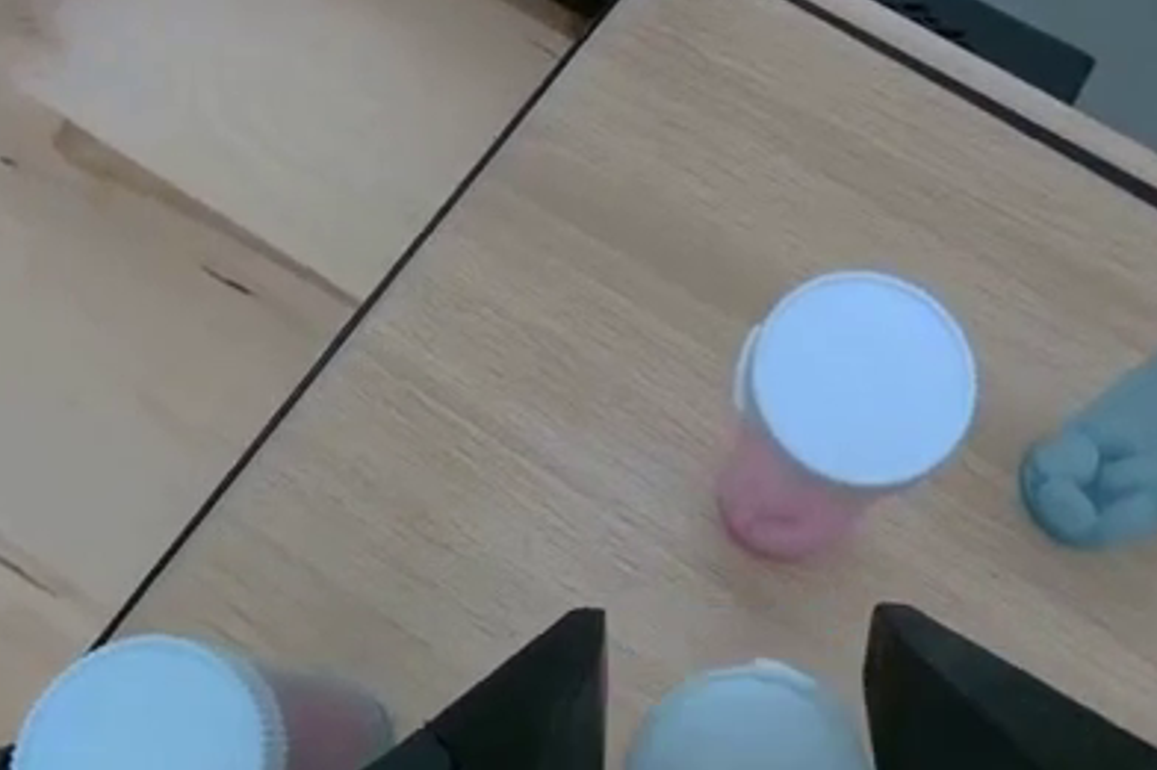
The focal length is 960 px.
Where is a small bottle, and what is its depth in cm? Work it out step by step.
Location: (857, 376)
Edge pixels: (765, 322), (889, 490)
Span in pixels = √((889 − 765)² + (490 − 322)²) = 209 px
True span ≈ 2.4 cm
Distance from the camera = focal length × true span / span in pixels = 960 × 2.4 / 209 = 11.0 cm
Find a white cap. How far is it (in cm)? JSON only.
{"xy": [745, 762], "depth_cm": 9.2}
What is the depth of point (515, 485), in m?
0.170
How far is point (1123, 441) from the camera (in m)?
0.138
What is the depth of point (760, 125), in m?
0.189
